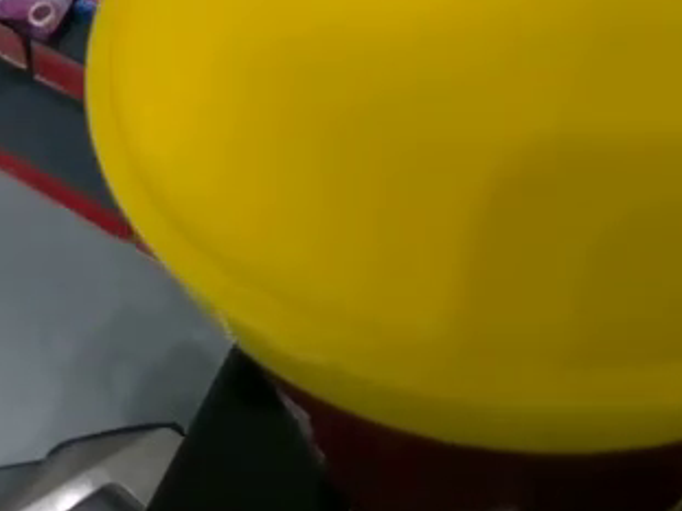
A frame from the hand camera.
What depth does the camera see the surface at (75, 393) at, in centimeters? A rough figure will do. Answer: That's 122 cm.
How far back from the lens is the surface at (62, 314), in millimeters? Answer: Looks like 1258 mm.
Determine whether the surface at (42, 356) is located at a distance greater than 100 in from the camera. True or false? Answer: false
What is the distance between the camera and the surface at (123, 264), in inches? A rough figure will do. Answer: About 50 in.
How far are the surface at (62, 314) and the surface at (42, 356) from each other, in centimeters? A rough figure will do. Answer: Approximately 7 cm.
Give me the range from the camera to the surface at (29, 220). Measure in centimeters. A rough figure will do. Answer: It's roughly 132 cm from the lens.
